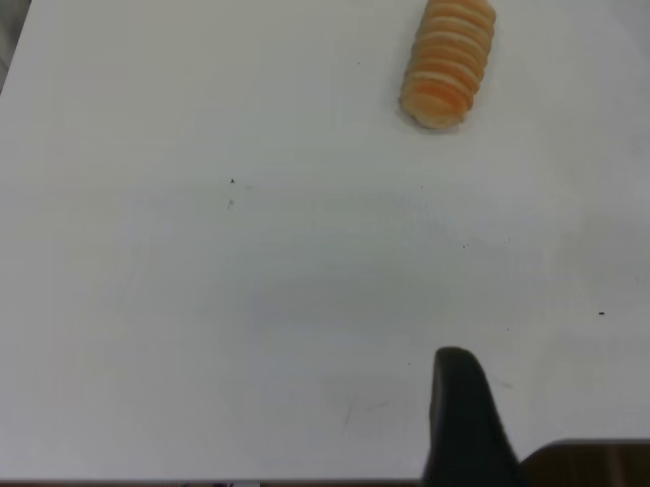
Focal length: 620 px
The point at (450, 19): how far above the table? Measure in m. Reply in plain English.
Its height is 0.042 metres.
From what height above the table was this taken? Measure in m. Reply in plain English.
The camera is at 0.429 metres.
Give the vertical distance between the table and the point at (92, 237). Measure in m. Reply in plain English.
It's 0.000 metres up.
